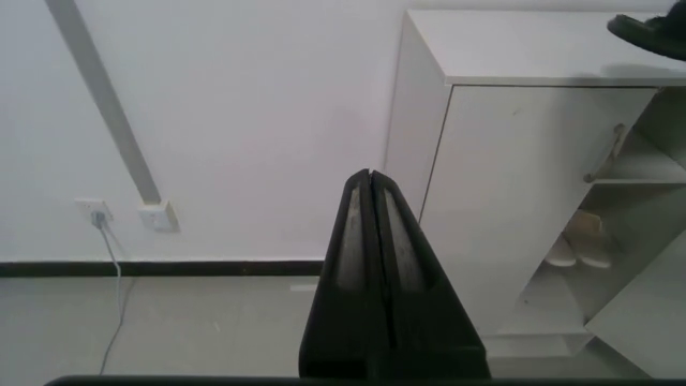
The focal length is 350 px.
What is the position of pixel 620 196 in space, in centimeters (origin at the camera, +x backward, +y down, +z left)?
(-71.7, 0.1, -57.1)

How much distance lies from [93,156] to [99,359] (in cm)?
51.2

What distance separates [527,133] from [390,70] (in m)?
0.299

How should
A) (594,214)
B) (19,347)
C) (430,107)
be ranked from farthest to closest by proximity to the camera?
(19,347) > (594,214) > (430,107)

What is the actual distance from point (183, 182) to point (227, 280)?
1.169 feet

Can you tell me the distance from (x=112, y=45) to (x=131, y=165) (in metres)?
0.248

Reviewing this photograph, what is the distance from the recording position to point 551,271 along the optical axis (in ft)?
2.960

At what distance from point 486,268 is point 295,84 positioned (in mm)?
469

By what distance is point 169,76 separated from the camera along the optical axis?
629 mm

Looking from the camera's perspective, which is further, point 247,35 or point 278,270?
point 278,270

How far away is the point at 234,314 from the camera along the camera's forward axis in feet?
3.111

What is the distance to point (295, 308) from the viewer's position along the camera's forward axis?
3.171 ft

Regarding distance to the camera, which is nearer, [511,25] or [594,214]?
[511,25]

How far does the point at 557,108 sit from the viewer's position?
0.388m

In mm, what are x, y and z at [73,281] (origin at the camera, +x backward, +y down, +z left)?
(-1012, 247, 779)

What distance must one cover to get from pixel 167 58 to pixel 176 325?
67.6 cm

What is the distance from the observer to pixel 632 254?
685 millimetres

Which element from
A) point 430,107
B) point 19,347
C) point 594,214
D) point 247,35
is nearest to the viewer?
point 430,107

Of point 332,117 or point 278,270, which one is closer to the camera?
point 332,117

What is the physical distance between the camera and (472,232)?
525 mm

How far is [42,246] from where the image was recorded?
94.2 centimetres

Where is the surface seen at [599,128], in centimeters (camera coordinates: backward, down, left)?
(-41.1, -8.0, -30.3)

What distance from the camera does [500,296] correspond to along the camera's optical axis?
26.50 inches
